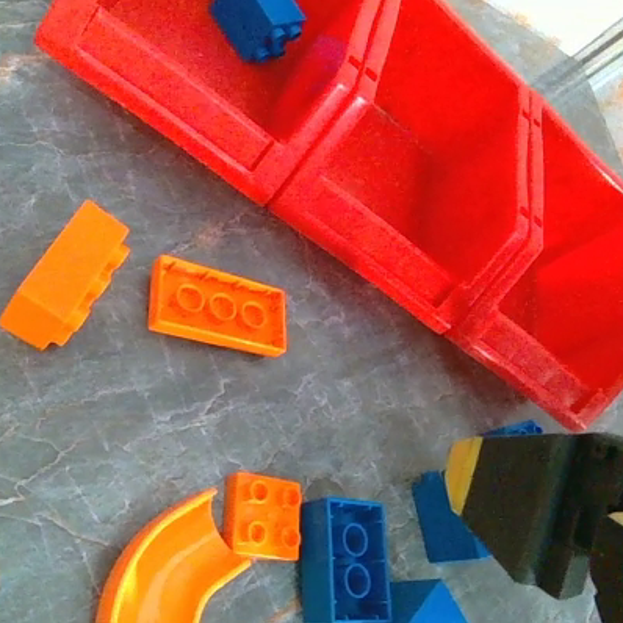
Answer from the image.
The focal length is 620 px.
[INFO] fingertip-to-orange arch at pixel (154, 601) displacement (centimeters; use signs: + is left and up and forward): (4, -10, 8)
